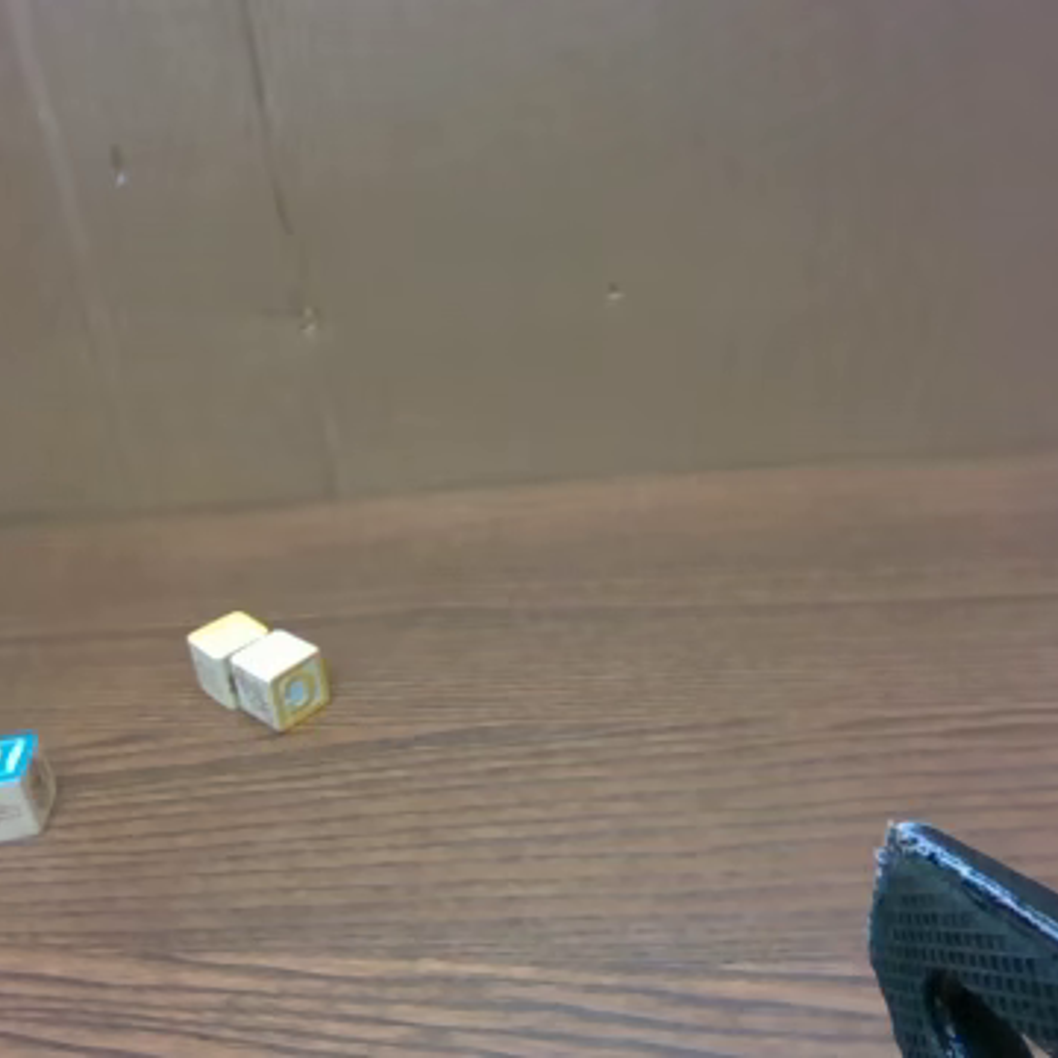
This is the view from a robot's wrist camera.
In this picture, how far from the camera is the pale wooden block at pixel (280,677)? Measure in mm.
422 mm
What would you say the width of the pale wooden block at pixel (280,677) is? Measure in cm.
4.3 cm
